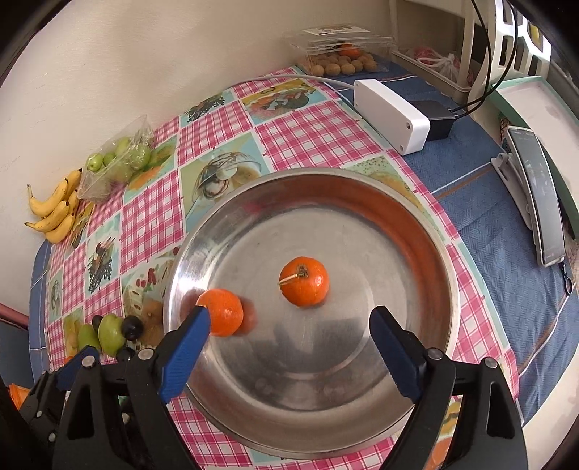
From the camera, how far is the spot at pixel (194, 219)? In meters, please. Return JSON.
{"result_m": 0.234}
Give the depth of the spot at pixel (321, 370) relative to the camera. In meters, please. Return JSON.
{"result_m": 0.152}
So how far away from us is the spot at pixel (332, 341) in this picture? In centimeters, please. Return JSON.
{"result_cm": 15.9}
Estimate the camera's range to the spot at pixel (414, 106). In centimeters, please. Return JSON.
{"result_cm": 18.4}
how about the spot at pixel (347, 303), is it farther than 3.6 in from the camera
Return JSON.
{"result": true}
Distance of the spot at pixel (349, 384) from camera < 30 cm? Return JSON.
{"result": true}
